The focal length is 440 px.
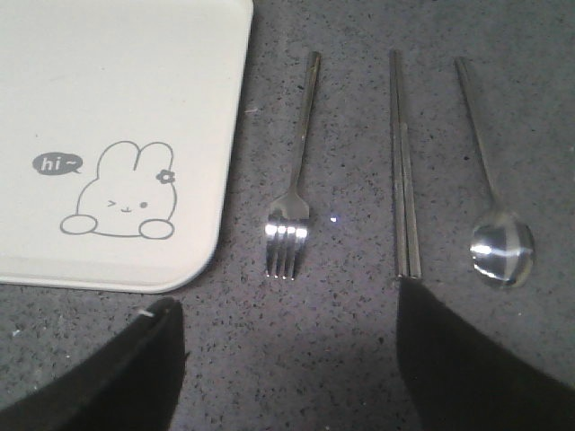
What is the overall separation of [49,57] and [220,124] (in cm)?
14.6

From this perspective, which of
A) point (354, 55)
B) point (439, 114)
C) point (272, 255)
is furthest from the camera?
point (354, 55)

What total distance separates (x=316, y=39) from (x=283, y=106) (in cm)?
7.3

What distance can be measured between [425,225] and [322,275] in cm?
7.1

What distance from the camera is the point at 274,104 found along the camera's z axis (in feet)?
1.038

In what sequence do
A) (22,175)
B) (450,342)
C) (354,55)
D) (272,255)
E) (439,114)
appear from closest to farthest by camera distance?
(450,342) → (272,255) → (22,175) → (439,114) → (354,55)

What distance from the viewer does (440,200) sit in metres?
0.279

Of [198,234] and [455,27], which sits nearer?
[198,234]

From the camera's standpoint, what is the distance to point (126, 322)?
240 millimetres

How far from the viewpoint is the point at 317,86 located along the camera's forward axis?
1.069 feet

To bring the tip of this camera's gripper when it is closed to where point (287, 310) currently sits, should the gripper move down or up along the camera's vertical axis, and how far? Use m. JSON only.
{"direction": "down", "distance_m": 0.026}

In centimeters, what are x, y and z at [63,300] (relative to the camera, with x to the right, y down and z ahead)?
(-12.2, 5.3, 24.6)

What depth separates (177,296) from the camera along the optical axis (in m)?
0.247

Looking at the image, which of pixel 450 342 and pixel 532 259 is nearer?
pixel 450 342

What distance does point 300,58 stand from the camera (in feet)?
1.114

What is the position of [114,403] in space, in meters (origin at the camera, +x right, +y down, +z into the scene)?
(-0.028, 0.033, 0.075)

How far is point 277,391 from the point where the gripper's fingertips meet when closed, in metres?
0.124

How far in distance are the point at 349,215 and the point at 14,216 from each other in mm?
202

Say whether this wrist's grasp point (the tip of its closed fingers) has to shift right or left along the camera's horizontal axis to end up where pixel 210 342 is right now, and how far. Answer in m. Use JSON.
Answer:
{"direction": "left", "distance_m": 0.042}

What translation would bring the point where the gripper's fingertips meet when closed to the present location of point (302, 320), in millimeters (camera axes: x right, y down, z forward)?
(7, 31, 125)

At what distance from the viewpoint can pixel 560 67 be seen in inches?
13.25

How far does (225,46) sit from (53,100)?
0.129 m

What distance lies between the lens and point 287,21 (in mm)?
359

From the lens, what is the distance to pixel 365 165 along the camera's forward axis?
0.292 metres

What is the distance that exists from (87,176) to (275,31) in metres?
0.182

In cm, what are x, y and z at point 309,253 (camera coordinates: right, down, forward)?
(1.5, 2.9, 26.1)

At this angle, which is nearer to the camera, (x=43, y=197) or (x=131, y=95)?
(x=43, y=197)
